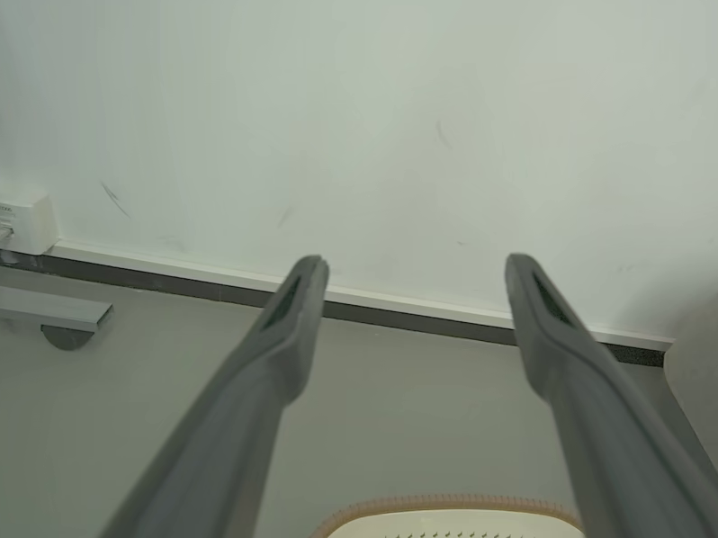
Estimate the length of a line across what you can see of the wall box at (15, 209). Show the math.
Actual size ≈ 10.3 cm
Edge pixels: (13, 251), (17, 185)
Apparent size = sqrt((17 - 13)^2 + (251 - 185)^2) = 66 px
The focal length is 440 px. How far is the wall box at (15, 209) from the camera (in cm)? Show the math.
Depth = focal length * actual size / apparent size = 440 * 10.3 / 66 = 68.7 cm
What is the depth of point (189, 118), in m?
0.60
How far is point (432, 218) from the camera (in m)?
0.68
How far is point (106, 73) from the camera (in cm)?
57.5
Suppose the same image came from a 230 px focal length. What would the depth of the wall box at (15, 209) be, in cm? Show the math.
Depth = focal length * actual size / apparent size = 230 * 10.3 / 66 = 35.9 cm
